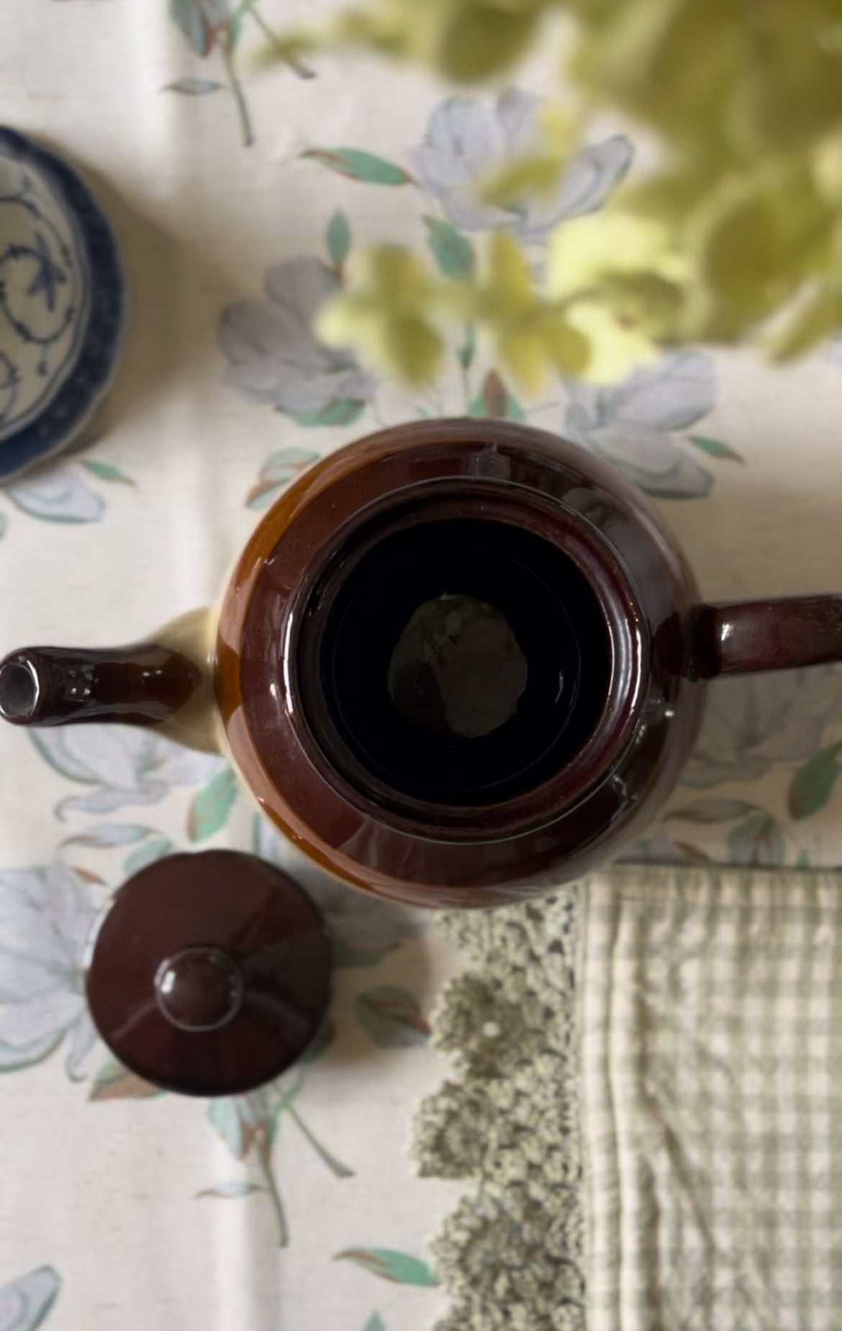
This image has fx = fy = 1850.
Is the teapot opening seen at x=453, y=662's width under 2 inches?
No
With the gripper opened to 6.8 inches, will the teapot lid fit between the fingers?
Yes
